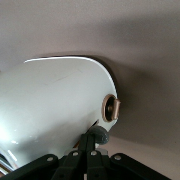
1. Is the tan dial at (111,109) nearer to the point the photo was taken from than the toaster button at (101,135)?
(A) Yes (B) No
(B)
2. Depth ordering question: pixel (40,135) in front of pixel (18,16) relative to the camera?
(A) No (B) Yes
(B)
3. What's the camera's distance to pixel (123,85)?
(A) 75.1 inches (B) 8.7 inches (C) 17.9 inches (D) 36.7 inches
(B)
4. Of pixel (106,19) and pixel (37,12), which is a longer way from the camera?
(A) pixel (106,19) (B) pixel (37,12)
(B)
5. What's the as-the-crow-flies distance from the tan dial at (111,109) to the toaster button at (101,135)?
(A) 17.9 inches (B) 2.1 inches (C) 4.2 inches (D) 8.7 inches
(B)
6. Depth reading at pixel (124,48)?
(A) 15.5 inches (B) 7.6 inches (C) 10.9 inches (D) 5.4 inches
(B)
